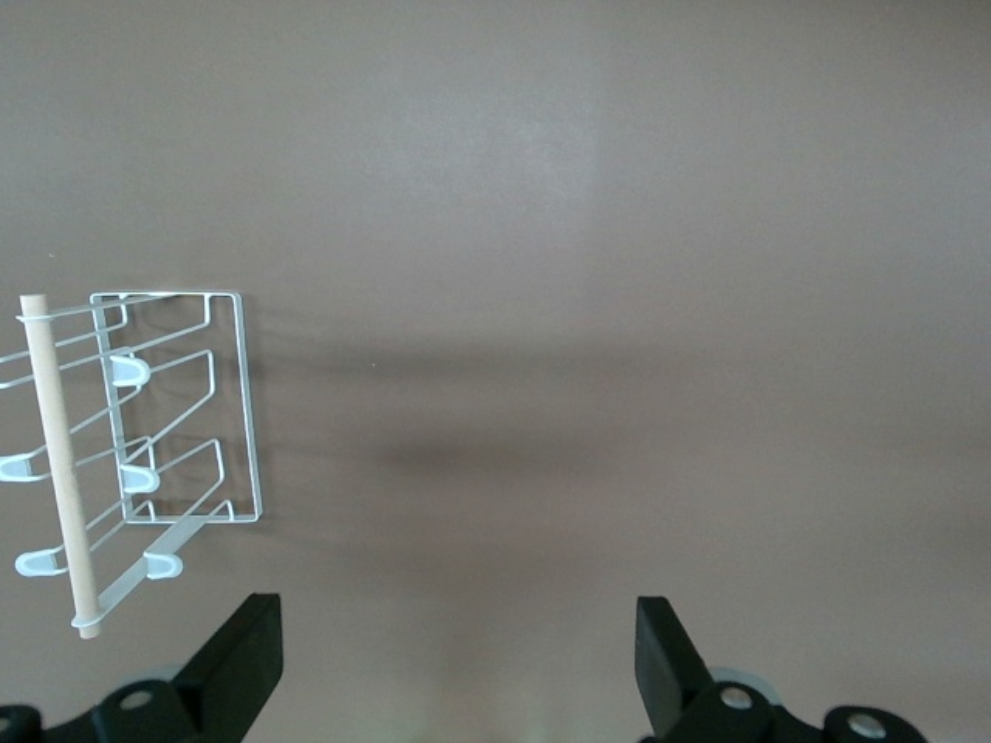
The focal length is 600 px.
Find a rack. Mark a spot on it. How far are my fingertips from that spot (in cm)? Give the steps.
Where the fingertips would meet: at (462, 605), depth ~ 16.4 cm
Rack: at (166, 355), depth ~ 56.1 cm
Ahead = object depth - fingertip depth = 56.1 - 16.4 = 39.7 cm
Right of the fingertips ~ -30.4 cm
Down from the fingertips ~ -8.4 cm
Straight-line distance = sqrt(ahead**2 + right**2 + down**2) = sqrt(39.7**2 + (-30.4)**2 + (-8.4)**2) = 50.7 cm
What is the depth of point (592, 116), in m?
0.512
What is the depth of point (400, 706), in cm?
65.8
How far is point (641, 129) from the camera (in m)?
0.514
